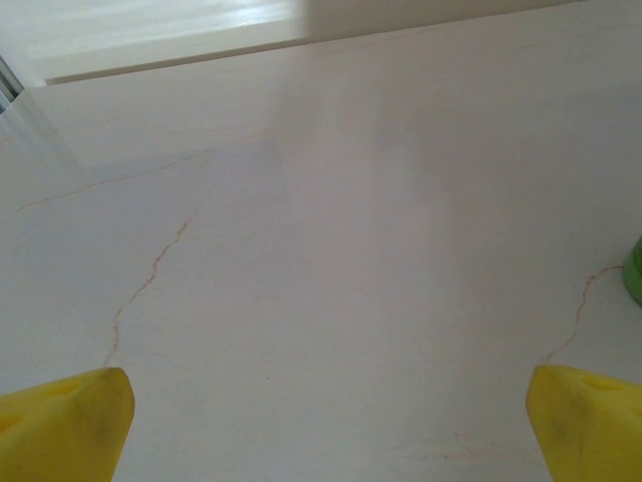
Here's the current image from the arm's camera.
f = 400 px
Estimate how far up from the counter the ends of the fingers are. Approximately 7.3 centimetres
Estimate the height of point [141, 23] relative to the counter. Approximately 3.8 centimetres
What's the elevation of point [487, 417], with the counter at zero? Approximately 0.0 centimetres
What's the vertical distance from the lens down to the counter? Approximately 16.6 centimetres
